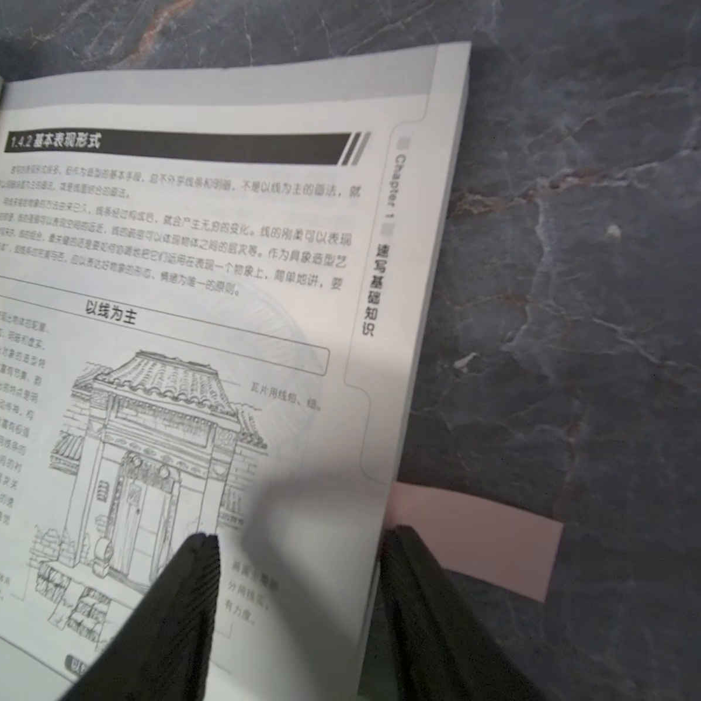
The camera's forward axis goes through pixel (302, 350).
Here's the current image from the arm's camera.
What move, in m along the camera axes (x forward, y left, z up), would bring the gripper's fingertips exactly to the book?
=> [0.029, 0.041, 0.070]
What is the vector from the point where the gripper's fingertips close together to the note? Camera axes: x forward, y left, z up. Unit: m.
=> [0.007, -0.048, 0.002]
